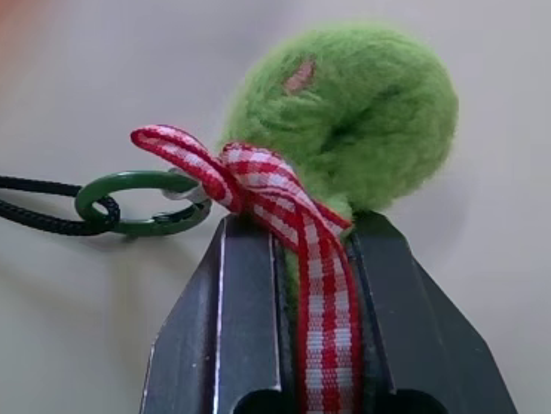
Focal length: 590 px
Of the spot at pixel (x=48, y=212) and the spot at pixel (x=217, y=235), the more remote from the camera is the spot at pixel (x=48, y=212).
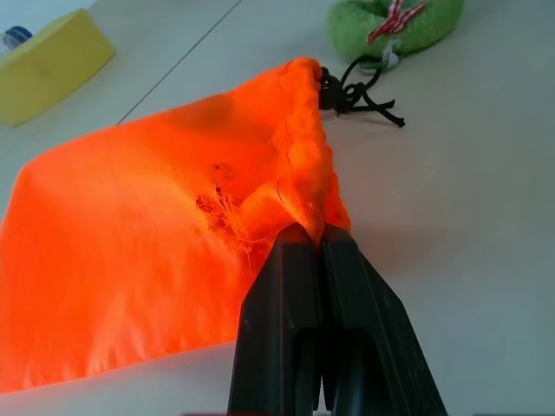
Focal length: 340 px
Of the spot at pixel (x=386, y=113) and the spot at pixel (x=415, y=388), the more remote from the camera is the spot at pixel (x=386, y=113).
